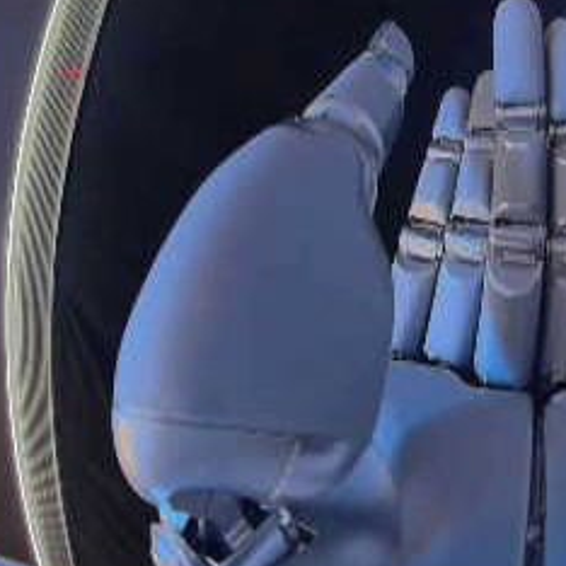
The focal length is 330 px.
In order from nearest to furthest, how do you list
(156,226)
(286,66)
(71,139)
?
(286,66), (156,226), (71,139)

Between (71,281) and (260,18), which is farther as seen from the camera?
(71,281)

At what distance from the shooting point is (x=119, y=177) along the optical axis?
954 millimetres

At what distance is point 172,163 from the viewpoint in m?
0.82

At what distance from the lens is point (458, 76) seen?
461 millimetres

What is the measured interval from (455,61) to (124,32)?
107.3 centimetres

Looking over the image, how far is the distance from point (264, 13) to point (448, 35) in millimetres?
428

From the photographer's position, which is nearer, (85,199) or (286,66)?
(286,66)

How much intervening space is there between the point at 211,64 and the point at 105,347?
0.79m

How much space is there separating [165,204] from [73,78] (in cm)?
71.6

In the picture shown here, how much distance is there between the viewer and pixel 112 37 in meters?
0.99

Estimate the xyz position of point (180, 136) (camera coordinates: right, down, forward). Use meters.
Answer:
(-0.276, -0.286, 0.806)

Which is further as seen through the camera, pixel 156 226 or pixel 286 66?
pixel 156 226

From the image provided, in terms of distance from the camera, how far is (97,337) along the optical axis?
106.4 centimetres

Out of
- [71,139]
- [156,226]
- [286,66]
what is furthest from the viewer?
[71,139]

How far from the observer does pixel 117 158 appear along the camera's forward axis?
0.96 metres

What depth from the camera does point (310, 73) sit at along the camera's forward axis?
23.86 inches

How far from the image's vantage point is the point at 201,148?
76.7 cm

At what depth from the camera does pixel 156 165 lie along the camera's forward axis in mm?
860

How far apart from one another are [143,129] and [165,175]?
16.3cm

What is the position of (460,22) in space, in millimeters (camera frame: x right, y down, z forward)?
(311, -364, 443)

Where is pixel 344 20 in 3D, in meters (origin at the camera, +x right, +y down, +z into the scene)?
(0.111, -0.418, 0.558)

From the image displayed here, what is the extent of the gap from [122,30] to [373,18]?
3.023ft
